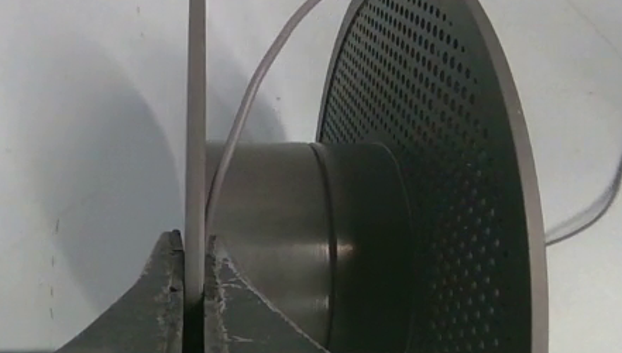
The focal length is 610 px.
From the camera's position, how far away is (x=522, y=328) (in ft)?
0.395

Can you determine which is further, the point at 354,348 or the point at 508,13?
the point at 508,13

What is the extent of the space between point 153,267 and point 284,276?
0.063 meters

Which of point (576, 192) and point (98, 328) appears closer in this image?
point (98, 328)

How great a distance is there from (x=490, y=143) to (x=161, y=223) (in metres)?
0.215

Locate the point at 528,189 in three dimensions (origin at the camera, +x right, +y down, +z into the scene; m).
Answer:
(0.040, 0.003, 0.124)

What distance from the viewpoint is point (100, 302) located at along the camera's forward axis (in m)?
0.301

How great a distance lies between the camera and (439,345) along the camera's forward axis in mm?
149

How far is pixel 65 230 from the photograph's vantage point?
30.6 centimetres

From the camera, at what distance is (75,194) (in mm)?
310

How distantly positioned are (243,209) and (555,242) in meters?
0.211

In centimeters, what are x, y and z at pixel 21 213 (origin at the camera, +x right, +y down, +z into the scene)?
(-15.5, 2.0, 30.5)

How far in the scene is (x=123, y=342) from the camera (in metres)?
0.079

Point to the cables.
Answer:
[265, 67]

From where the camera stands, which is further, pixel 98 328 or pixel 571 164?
pixel 571 164

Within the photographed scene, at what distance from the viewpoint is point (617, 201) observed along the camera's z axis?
34.3cm

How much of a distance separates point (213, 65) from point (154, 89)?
3.5 centimetres

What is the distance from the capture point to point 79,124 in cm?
31.7
